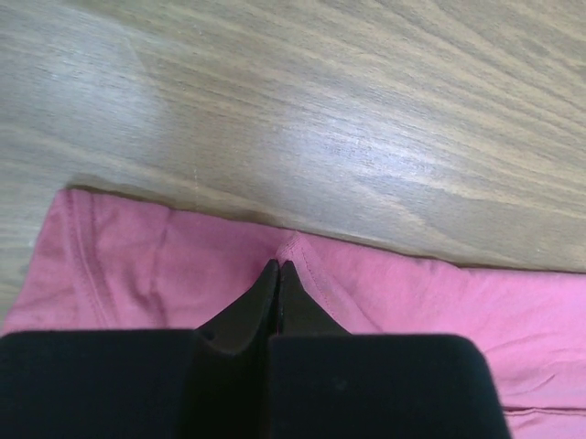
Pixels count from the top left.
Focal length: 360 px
Question: What's the distance from my viewpoint to pixel (567,209) in centimetres?
Answer: 22.9 cm

Question: When you look at this picture and think about how far things are from the camera, which would you say is nearer, pixel (248,174) or pixel (231,332)?
Answer: Pixel (231,332)

Question: Identify the one closer to the camera: pixel (154,105) or pixel (438,57).
Answer: Pixel (154,105)

Question: How far away from the viewer does pixel (245,219) sit in centimetres?
Answer: 17.4 cm

Question: how far away is pixel (23,173) from the camera in this shot
Give it in centimetres.
Answer: 14.3 cm

Question: Could you work out the distance between pixel (23,173) and pixel (245,219) in centimetres?
Answer: 9.3 cm

